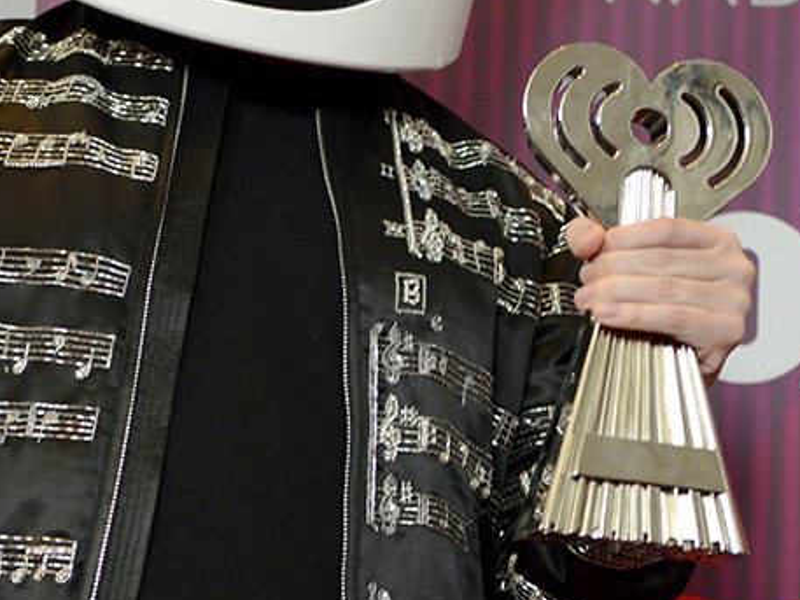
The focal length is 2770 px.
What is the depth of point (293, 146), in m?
2.075
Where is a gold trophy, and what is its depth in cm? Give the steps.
Pixel: (625, 373)
Opposite edges: (636, 65), (643, 548)
Size in the image = √((643 − 636)² + (548 − 65)²) = 483 px
Actual size ≈ 34.4 cm
Depth = focal length × actual size / size in the image = 2770 × 34.4 / 483 = 197.3 cm
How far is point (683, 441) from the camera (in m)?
1.916
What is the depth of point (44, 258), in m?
1.975
